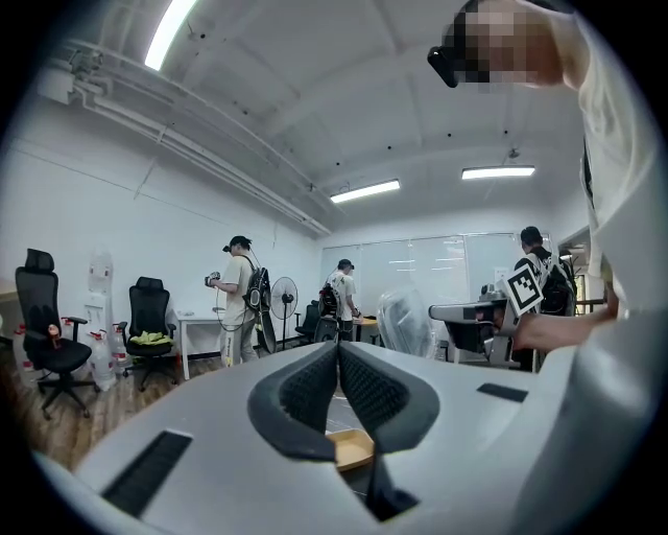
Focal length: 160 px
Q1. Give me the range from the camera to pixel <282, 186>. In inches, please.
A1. 118.5 inches

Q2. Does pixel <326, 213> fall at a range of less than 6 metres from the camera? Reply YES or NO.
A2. YES

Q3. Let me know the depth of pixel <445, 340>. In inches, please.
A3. 89.0 inches

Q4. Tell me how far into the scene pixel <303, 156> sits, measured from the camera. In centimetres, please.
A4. 272.4 centimetres

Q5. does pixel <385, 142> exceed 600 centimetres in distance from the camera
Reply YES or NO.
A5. NO

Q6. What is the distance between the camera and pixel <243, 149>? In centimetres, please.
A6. 213.8 centimetres

